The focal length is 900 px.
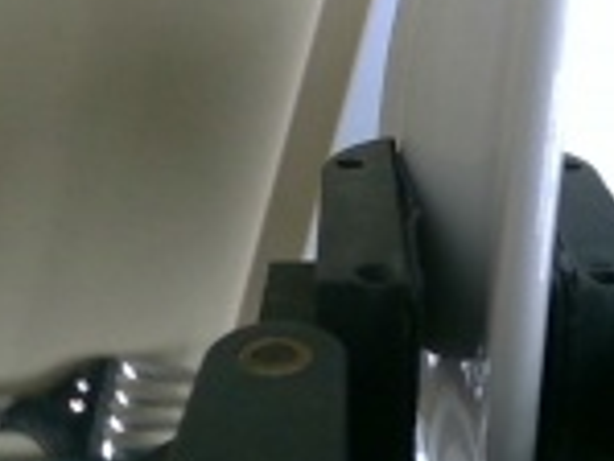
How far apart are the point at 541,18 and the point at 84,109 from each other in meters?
0.144

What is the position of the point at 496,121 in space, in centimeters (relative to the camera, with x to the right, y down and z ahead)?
(1.7, -1.0, 8.0)

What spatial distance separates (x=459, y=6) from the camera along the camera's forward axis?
0.299 feet

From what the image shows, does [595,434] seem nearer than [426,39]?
Yes

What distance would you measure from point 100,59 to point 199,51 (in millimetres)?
32

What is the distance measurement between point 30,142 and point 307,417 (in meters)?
0.141

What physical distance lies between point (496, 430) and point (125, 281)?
155mm

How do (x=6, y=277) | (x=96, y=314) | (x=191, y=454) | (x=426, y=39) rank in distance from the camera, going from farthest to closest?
(x=96, y=314)
(x=6, y=277)
(x=426, y=39)
(x=191, y=454)

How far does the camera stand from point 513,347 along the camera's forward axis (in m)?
0.075

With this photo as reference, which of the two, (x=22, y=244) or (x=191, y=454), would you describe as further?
(x=22, y=244)

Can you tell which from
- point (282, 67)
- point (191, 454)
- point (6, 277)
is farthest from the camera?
point (282, 67)

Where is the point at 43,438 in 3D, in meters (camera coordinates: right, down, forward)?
(-0.058, 0.046, 0.207)

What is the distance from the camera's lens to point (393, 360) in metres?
0.077

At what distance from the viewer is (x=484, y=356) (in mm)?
80

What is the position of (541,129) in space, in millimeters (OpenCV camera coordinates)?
(20, -8, 73)

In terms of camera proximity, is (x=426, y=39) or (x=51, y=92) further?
(x=51, y=92)

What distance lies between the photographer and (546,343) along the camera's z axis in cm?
7.7

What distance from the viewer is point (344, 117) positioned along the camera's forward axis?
29.0cm

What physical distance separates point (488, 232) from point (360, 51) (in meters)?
0.191

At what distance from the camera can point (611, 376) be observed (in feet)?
0.247

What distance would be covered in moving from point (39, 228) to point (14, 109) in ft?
0.087

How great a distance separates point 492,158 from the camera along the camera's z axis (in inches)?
3.18

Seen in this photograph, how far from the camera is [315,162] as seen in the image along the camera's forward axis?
0.864ft
